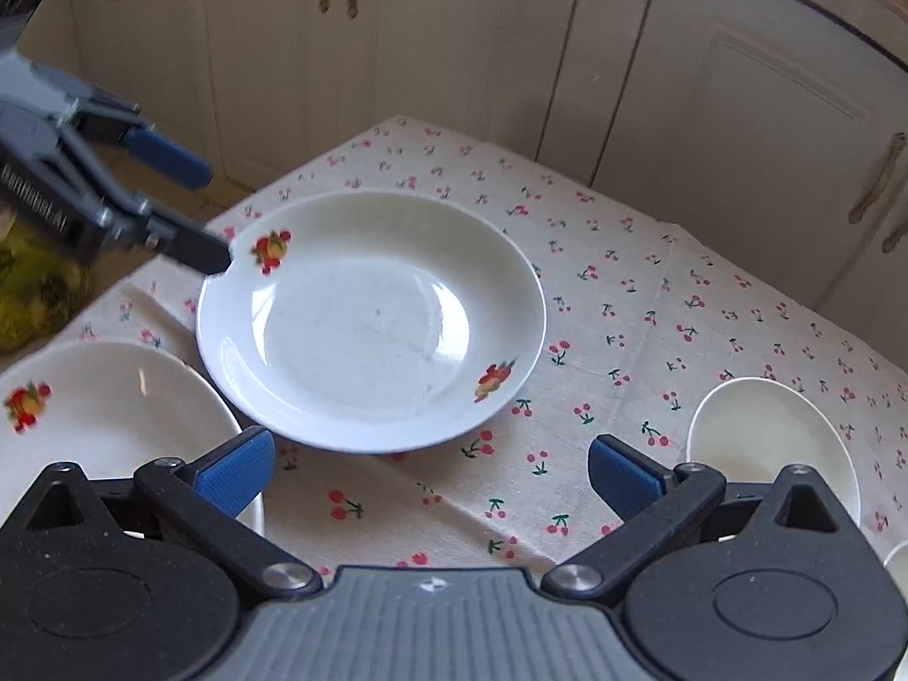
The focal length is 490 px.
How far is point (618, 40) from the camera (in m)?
0.486
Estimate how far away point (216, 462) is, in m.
0.095
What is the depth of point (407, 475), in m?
0.214
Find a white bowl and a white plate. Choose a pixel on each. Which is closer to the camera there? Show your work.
White bowl: pixel (751, 426), depth: about 20.6 cm
White plate: pixel (370, 322), depth: about 27.3 cm
Depths: 20.6 < 27.3
Closer: white bowl
